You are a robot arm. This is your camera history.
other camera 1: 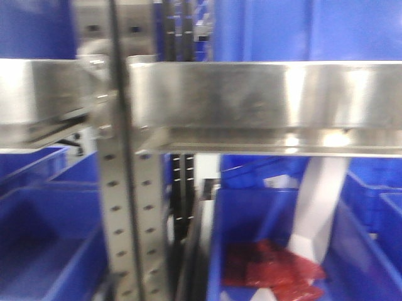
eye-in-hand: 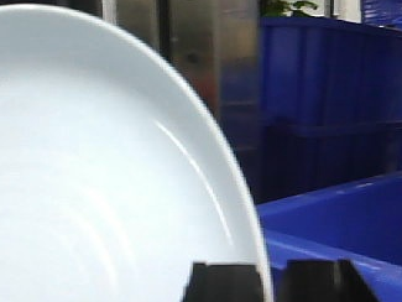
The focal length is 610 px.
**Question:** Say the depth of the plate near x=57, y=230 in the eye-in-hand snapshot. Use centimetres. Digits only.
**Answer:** 18.5

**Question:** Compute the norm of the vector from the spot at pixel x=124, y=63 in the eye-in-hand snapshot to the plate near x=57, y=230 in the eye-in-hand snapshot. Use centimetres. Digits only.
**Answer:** 5.3

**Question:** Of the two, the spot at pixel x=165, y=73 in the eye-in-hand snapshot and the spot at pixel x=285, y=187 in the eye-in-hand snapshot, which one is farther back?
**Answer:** spot at pixel x=285, y=187 in the eye-in-hand snapshot

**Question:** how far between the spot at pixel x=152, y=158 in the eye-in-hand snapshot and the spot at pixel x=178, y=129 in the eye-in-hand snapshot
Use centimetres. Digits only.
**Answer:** 1.3

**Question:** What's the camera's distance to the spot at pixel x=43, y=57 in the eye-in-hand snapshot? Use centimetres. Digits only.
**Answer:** 18.9

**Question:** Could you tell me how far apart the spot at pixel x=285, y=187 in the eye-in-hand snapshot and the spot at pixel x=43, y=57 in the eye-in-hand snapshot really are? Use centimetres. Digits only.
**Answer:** 74.2

